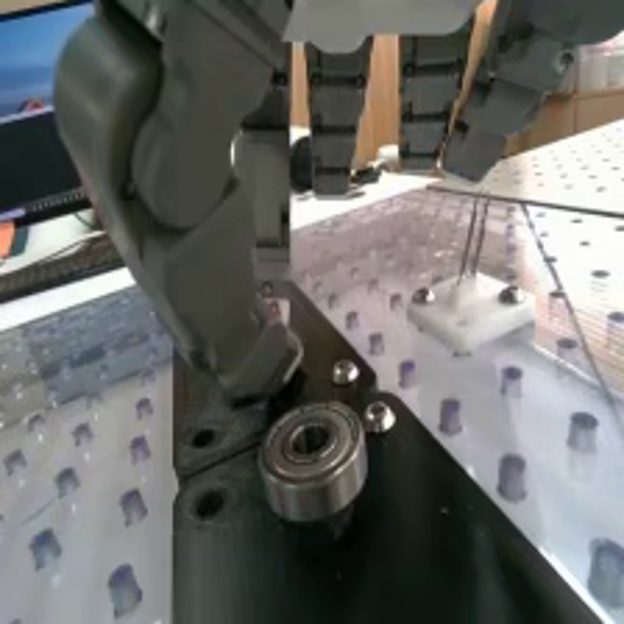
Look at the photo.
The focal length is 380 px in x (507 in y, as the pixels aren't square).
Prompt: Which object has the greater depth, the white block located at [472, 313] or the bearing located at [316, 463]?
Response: white block

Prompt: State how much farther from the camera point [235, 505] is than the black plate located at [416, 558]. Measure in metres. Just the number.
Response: 0.021

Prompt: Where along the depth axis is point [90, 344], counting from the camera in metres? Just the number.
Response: 0.241

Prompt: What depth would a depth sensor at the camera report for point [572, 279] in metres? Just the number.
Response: 0.172

